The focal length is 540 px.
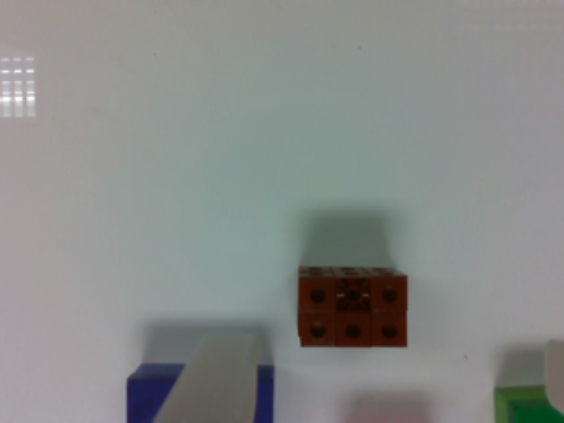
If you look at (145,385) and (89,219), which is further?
(89,219)

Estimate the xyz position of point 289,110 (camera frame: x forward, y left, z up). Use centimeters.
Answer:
(31.6, -0.4, 5.9)

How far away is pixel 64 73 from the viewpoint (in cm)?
31.5

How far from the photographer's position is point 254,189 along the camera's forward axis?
1.044 ft

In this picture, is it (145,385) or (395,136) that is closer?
(145,385)

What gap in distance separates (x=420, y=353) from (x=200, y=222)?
15.2 centimetres

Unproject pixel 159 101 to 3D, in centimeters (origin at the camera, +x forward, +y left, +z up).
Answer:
(31.6, 7.2, 6.3)

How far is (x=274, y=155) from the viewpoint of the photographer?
1.041 ft

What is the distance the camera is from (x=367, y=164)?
0.318 metres

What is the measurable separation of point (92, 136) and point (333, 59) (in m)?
0.148

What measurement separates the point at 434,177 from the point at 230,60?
137 mm

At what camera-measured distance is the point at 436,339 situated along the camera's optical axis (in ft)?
1.059

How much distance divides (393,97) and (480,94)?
5.0 centimetres

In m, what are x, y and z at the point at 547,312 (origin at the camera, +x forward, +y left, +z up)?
(0.322, -0.156, -0.061)

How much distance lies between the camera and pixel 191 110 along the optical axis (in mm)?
316

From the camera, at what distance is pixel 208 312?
12.65 inches

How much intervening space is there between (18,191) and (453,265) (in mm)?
259

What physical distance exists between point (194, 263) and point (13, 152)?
0.403ft

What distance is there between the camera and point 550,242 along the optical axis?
320 mm

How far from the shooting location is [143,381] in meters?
0.294
